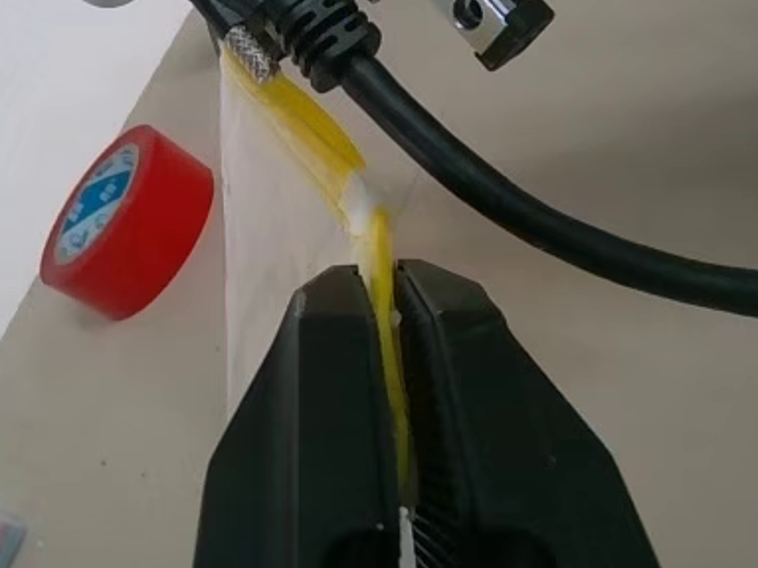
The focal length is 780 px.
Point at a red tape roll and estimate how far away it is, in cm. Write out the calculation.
Location: (125, 234)
Endpoints: (81, 301), (178, 147)
Apparent size = sqrt((178 - 81)**2 + (301 - 147)**2) = 182 px
Real size ~ 10.7 cm
Depth = focal length * real size / apparent size = 780 * 10.7 / 182 = 45.9 cm
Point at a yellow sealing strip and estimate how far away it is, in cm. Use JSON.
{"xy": [299, 121], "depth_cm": 12.5}
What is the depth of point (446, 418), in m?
0.067
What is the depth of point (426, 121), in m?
0.099
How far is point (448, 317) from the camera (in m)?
0.077
